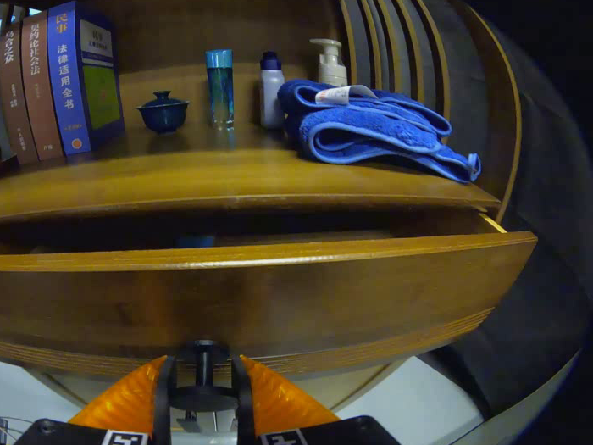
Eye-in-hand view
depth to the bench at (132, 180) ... 7 inches
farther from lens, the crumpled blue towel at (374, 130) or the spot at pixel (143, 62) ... the spot at pixel (143, 62)
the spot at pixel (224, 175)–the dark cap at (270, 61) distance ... 11 inches
